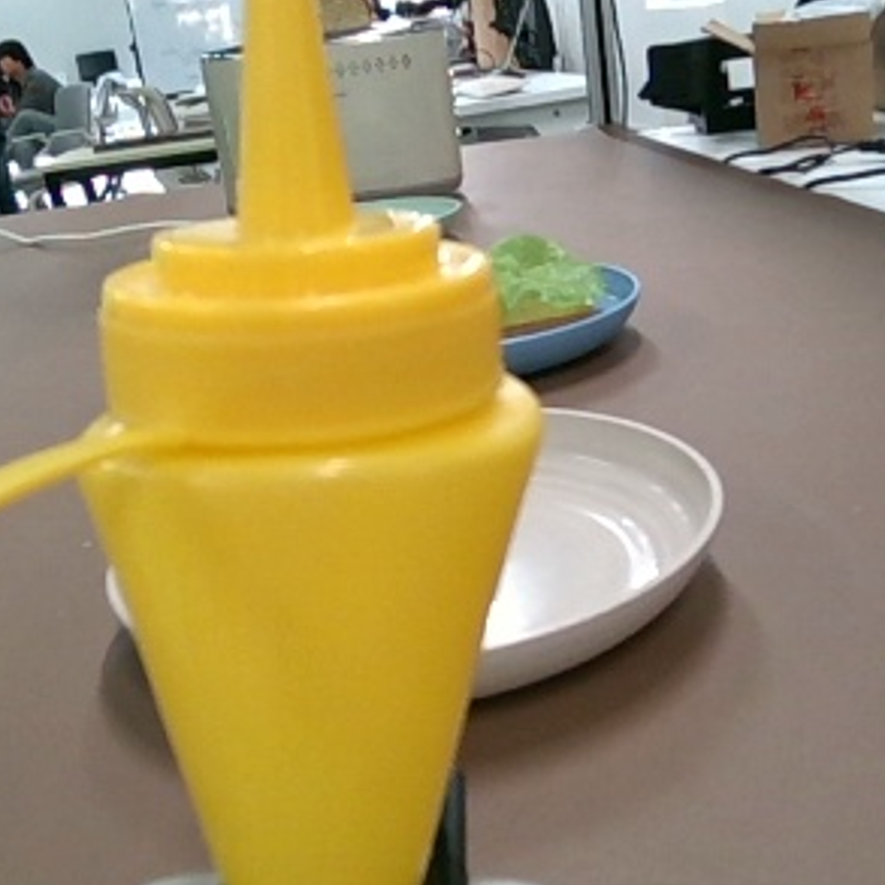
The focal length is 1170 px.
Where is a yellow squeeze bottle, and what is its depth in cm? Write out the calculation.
Location: (306, 551)
Edges: (82, 474), (497, 572)
Apparent span = √((497 - 82)² + (572 - 474)²) = 426 px
True span ≈ 3.7 cm
Distance from the camera = focal length · true span / apparent span = 1170 · 3.7 / 426 = 10.2 cm
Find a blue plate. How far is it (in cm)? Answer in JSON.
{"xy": [560, 345], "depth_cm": 58.5}
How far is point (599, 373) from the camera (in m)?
0.596
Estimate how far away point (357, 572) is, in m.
0.099
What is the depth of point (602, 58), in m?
1.663
